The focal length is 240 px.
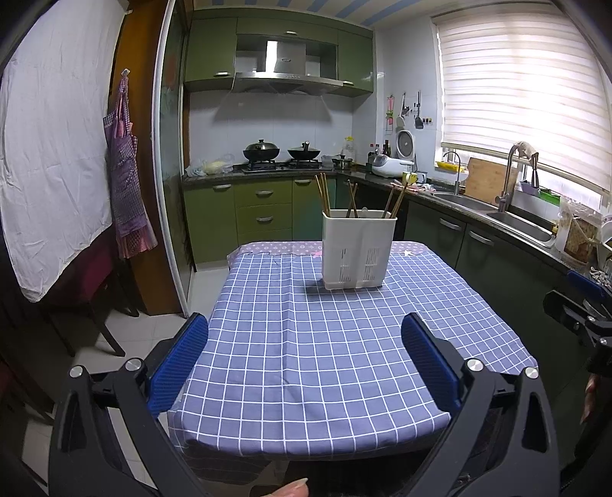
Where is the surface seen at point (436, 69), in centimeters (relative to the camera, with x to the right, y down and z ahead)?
(106.2, -145.4, 123.1)

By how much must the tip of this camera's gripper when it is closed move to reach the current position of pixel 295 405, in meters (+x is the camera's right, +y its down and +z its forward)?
(-0.010, 0.163, 0.122)

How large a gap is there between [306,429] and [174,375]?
0.23 metres

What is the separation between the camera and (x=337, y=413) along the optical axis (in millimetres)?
242

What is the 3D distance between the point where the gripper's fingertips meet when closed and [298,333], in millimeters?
270

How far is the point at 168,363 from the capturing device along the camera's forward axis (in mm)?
72

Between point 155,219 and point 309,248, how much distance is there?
966mm

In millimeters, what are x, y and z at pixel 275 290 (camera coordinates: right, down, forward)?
(-59, 85, 495)

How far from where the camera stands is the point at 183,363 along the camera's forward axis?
84 mm

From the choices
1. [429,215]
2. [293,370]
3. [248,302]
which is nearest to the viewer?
[293,370]

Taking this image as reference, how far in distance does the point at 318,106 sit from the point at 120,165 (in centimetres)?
203.6

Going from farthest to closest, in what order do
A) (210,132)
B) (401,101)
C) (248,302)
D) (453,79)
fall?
(210,132)
(401,101)
(453,79)
(248,302)

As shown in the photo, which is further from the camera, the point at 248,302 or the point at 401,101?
the point at 401,101

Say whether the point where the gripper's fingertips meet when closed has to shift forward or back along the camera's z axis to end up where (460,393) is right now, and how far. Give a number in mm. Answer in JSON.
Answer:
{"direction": "back", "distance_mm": 75}

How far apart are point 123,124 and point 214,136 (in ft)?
4.05

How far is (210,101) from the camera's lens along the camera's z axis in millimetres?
1811

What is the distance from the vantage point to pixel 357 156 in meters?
2.40

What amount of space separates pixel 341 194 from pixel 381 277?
1.57 meters

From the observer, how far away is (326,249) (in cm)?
46.1

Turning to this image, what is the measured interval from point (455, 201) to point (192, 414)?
4.617 feet

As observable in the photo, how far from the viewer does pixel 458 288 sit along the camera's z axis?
0.49 meters

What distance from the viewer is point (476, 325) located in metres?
0.36

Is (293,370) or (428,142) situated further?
(428,142)

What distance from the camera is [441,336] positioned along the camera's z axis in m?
0.35

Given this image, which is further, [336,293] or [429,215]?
[429,215]

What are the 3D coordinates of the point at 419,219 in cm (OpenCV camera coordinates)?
(62.8, -16.9, 115.7)

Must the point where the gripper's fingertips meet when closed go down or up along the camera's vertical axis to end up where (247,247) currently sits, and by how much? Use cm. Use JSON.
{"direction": "up", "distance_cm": 4.3}
